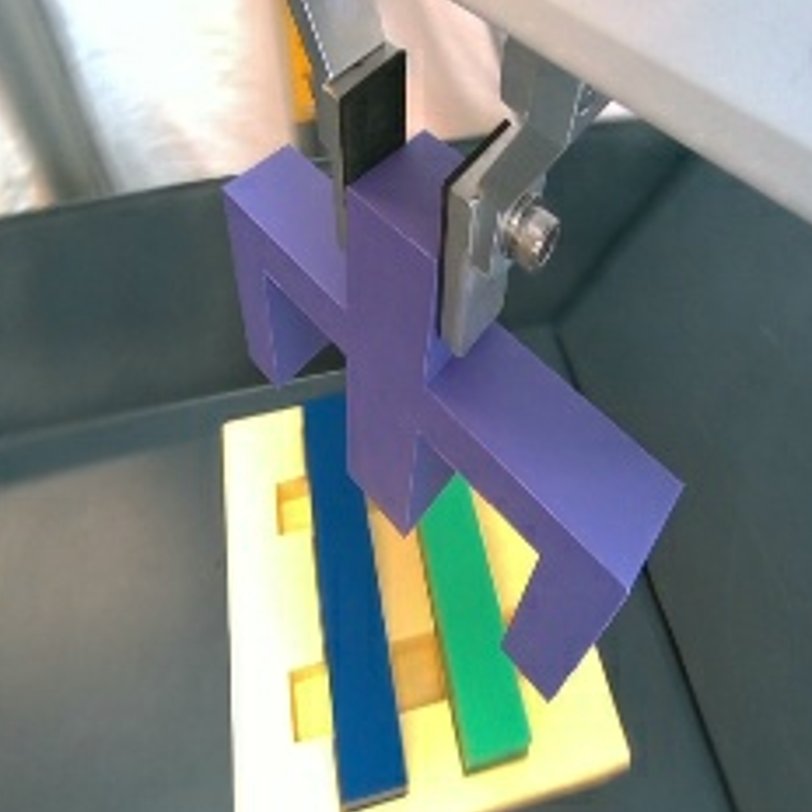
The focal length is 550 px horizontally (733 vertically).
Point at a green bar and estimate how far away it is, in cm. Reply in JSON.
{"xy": [488, 705], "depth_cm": 30.7}
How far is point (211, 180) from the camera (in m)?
0.408
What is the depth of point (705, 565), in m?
0.385
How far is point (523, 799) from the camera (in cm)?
31.2
